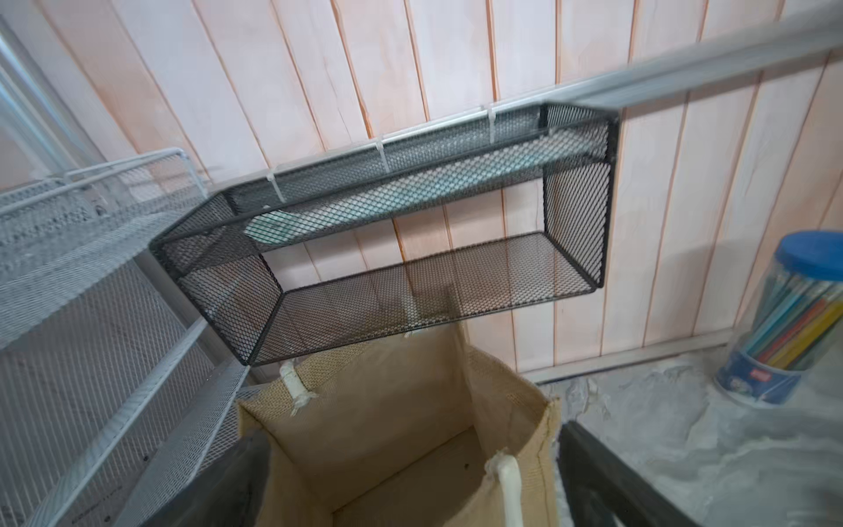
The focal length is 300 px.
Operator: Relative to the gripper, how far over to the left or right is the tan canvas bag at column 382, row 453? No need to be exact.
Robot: Left: 38mm
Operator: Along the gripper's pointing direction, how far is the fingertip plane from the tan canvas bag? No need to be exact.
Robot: Approximately 159mm
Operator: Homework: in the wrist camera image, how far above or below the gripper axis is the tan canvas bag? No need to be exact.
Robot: Down: 252mm
